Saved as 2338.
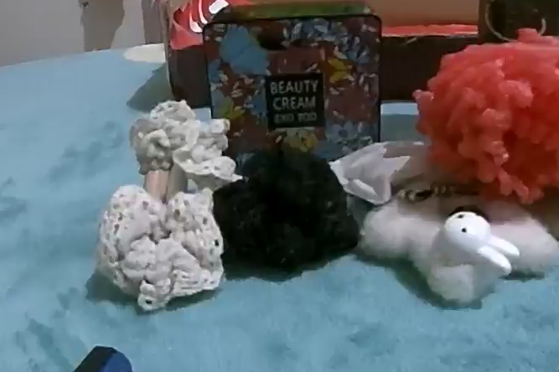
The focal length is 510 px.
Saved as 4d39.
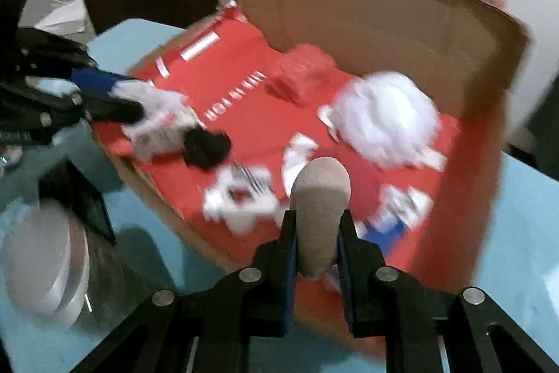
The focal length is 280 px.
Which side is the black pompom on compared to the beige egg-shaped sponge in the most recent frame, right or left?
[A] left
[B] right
A
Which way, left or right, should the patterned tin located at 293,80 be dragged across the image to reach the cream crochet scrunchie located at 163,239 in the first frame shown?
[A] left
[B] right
A
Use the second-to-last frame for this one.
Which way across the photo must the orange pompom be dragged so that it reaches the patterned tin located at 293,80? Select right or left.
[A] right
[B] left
B
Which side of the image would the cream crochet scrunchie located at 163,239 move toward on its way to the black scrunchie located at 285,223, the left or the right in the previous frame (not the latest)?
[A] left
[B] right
B
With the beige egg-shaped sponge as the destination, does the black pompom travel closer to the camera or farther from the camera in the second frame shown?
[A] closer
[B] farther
A
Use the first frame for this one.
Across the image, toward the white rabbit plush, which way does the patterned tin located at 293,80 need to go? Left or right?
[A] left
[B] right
B
